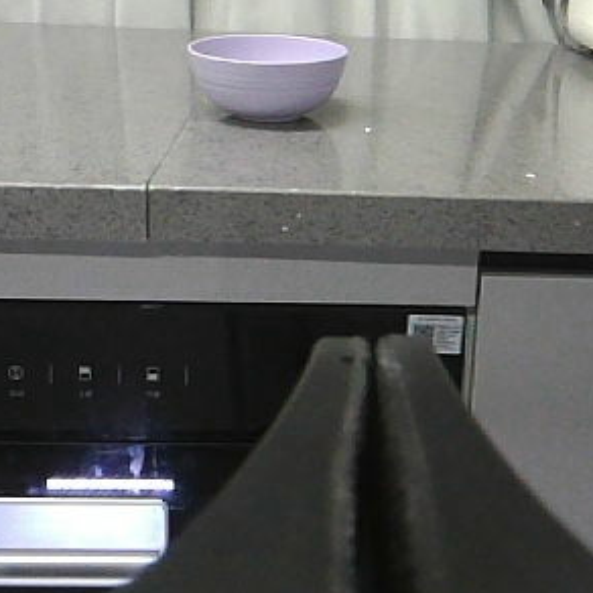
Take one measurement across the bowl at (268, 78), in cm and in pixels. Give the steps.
Real size ≈ 11.6 cm
Edge pixels: (195, 78), (340, 78)
Size in pixels = 340 − 195 = 145 px
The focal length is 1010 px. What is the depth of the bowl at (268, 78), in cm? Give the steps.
Distance = focal length × real size ÷ size in pixels = 1010 × 11.6 ÷ 145 = 80.8 cm
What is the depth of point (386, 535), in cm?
9.6
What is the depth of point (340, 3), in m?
1.285
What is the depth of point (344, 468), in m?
0.087
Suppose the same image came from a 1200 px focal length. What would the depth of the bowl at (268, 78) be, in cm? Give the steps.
Distance = focal length × real size ÷ size in pixels = 1200 × 11.6 ÷ 145 = 96.0 cm
